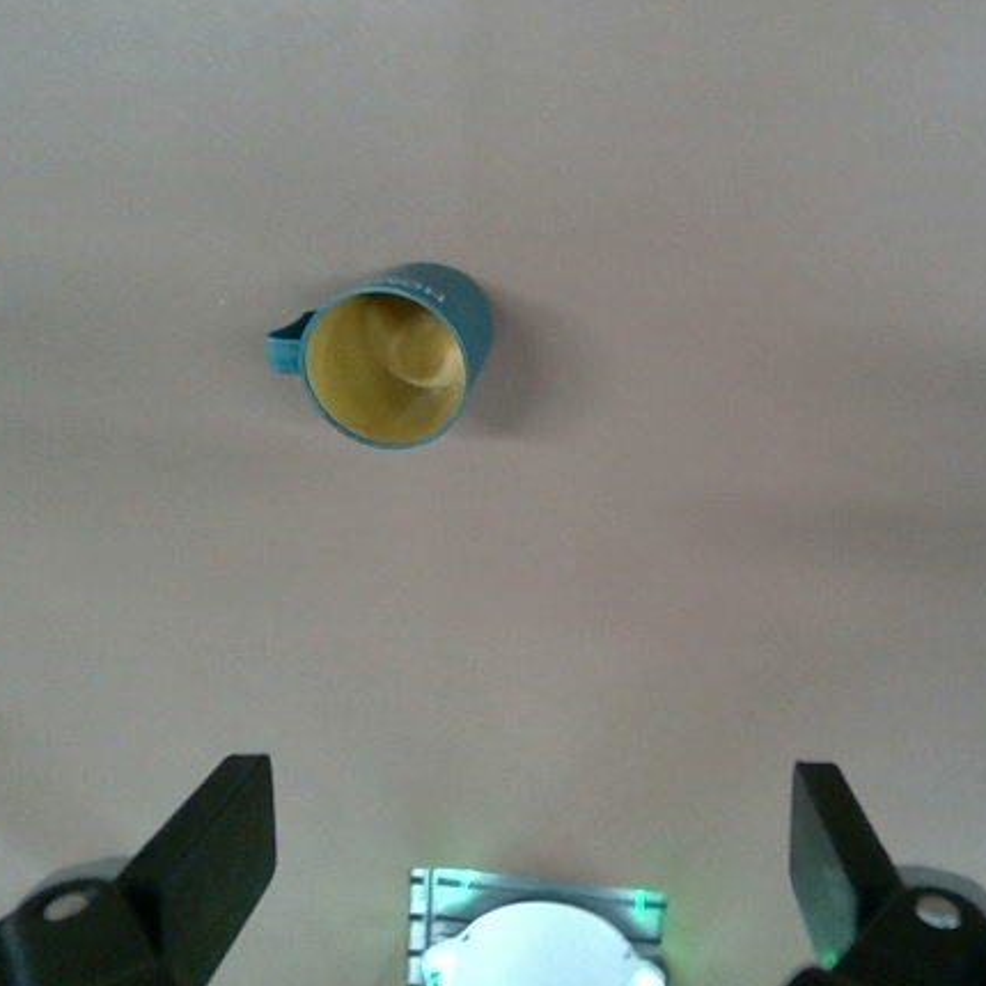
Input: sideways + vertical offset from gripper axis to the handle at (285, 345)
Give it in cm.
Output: Move the gripper 14.4 cm left and 8.3 cm up.
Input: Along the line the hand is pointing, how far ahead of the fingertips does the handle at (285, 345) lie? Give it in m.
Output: Roughly 0.292 m ahead of the tips.
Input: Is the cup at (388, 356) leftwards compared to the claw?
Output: Yep
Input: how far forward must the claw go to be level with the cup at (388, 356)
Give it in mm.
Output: Around 374 mm to go.
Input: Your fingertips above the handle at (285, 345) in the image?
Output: Nope.
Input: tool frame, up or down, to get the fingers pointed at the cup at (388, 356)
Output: In gripper coordinates, pointing straight at the cup at (388, 356) requires the gripper to move up.
